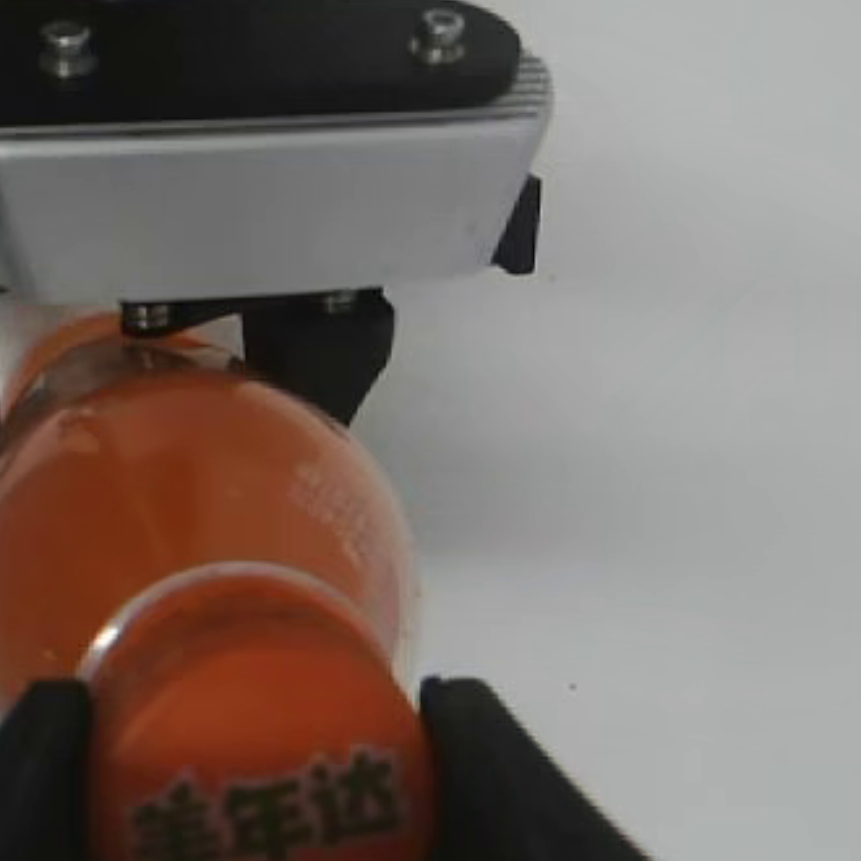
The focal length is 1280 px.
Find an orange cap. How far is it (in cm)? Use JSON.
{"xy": [262, 778], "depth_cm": 10.0}
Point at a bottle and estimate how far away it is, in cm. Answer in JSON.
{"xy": [189, 541], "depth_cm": 13.1}
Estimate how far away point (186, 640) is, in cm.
10.6
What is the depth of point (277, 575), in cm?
11.8
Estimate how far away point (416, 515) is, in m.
0.351
